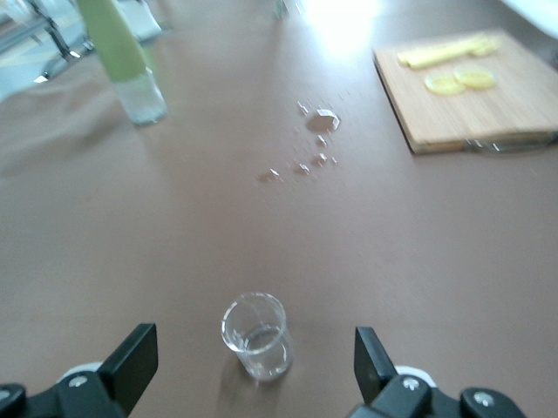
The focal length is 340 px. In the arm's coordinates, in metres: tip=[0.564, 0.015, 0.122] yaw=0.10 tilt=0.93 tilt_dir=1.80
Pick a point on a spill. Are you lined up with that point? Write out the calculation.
Spill: pixel (324, 121)
Spot straight below the gripper: (295, 409)
Error right in the image ≈ 0.065 m
Error up in the image ≈ 0.411 m
Image right, in the arm's axes = (cos(yaw), sin(yaw)) = (cos(0.10), sin(0.10)) = (0.995, 0.100)
Image up, in the arm's axes = (-sin(yaw), cos(yaw)) = (-0.100, 0.995)
Move = error right × image right + error up × image up = 0.065 × (0.995, 0.100) + 0.411 × (-0.100, 0.995) = (0.024, 0.415) m
Goal = tip + move = (0.564, 0.015) + (0.024, 0.415) = (0.588, 0.430) m
Distance to move = √(0.024² + 0.415²) = 0.416 m
Lined up (within 0.02 m)? 0.416 ≥ 0.02, so no
